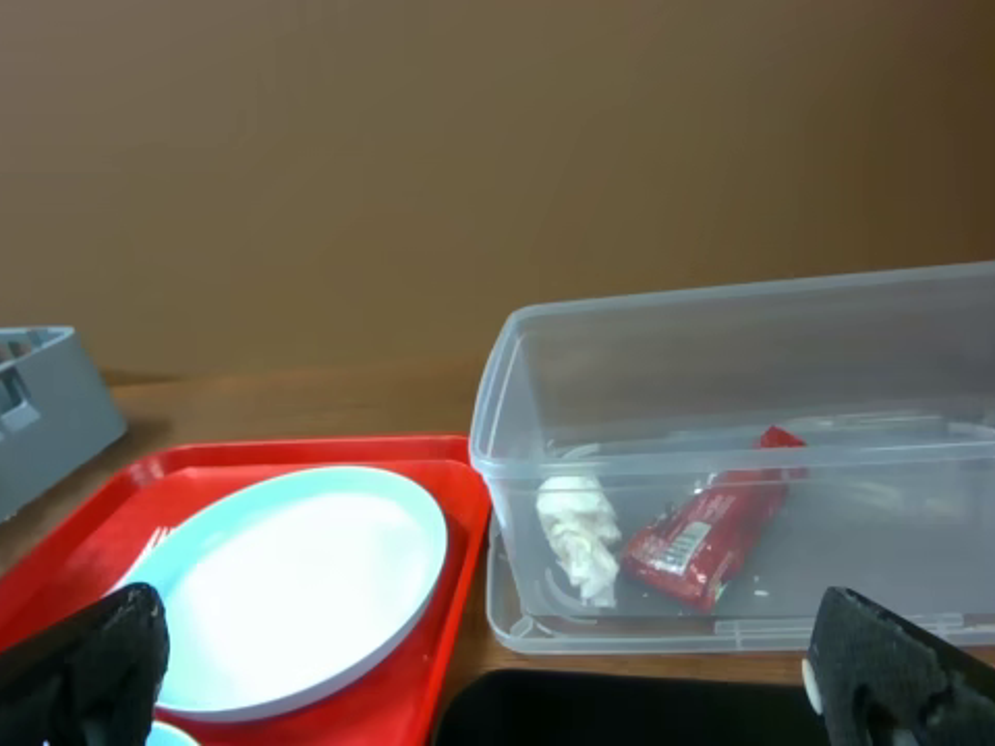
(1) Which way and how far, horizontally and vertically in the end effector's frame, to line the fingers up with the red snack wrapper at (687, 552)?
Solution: Shift 8.4 centimetres right and 11.9 centimetres down.
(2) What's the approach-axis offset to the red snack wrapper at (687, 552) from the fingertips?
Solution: Roughly 15.8 centimetres ahead of the tips.
